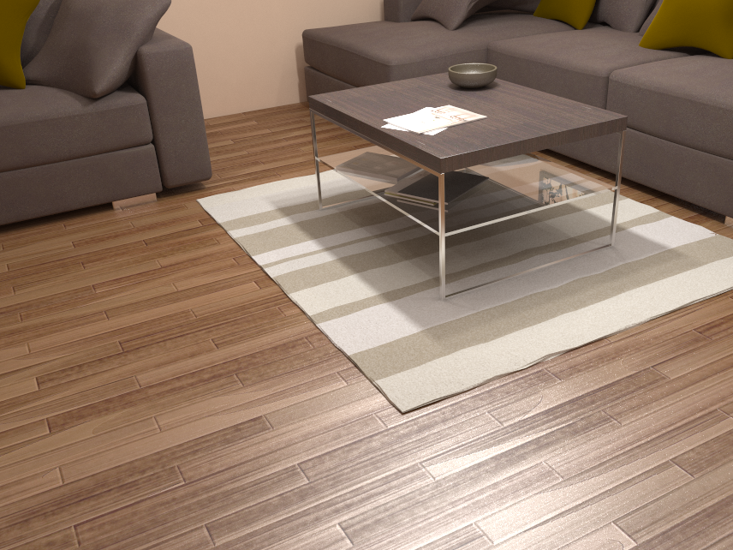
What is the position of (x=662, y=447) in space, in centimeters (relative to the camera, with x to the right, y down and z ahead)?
(81, 47, 204)

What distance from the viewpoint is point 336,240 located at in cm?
338

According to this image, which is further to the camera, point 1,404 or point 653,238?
point 653,238

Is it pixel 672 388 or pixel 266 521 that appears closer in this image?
pixel 266 521

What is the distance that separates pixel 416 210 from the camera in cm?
294

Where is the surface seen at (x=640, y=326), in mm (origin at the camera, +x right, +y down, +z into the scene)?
(946, 179, 2601)

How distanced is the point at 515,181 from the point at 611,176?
100 cm

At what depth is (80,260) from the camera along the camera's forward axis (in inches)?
132

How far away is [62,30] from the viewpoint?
12.5 ft

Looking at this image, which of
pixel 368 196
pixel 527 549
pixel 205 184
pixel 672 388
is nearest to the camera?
pixel 527 549

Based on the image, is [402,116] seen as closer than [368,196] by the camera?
Yes

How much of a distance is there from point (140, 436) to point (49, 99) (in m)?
2.11

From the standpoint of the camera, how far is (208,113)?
538cm

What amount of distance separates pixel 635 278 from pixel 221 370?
5.21ft

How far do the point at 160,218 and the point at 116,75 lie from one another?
69 cm

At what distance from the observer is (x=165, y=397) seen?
2.39 m

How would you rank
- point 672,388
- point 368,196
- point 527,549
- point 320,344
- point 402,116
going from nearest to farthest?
point 527,549
point 672,388
point 320,344
point 402,116
point 368,196

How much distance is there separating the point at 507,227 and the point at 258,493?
1863 millimetres

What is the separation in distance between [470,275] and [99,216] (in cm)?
194

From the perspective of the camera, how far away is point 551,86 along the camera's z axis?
4.05 meters

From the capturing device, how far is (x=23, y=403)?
2407mm

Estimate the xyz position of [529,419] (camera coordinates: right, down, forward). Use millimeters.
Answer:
(473, 418, 2184)

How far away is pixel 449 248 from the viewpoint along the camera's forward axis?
10.6ft
